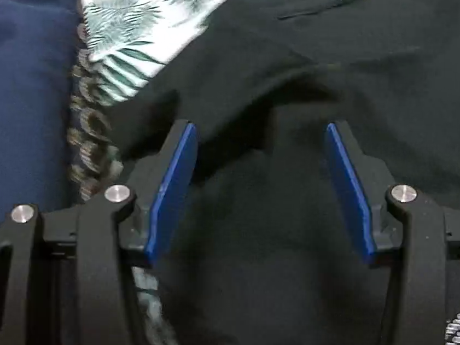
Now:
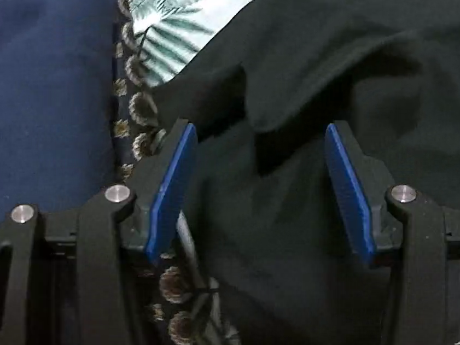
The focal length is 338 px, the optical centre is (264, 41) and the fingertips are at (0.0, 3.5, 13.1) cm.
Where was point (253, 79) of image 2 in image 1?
[188, 101]
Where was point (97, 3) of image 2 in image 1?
[60, 29]
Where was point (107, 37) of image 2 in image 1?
[66, 60]
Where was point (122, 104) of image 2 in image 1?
[76, 117]
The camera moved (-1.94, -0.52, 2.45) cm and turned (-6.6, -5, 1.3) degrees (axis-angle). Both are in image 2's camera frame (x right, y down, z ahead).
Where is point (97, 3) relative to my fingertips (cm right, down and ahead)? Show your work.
Match in image 1: (60, 29)
Lens distortion: too large to triangulate
Depth: about 14.0 cm
Right of the camera: about -7.6 cm
Down from the camera: about -1.7 cm
From the fingertips = (right, down, depth) - fingertips = (-7.6, -1.7, 14.0) - (0.0, 3.5, 13.1) = (-7.6, -5.2, 0.9) cm
Would closing now pinch that exact spot? no
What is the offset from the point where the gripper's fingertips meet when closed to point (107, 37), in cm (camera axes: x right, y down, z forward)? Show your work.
Match in image 1: (66, 60)
Lens distortion: too large to triangulate
Depth: about 13.8 cm
Right of the camera: about -6.9 cm
Down from the camera: about -0.1 cm
From the fingertips = (right, down, depth) - fingertips = (-6.9, -0.1, 13.8) - (0.0, 3.5, 13.1) = (-6.9, -3.6, 0.7) cm
Would closing now pinch that exact spot? no
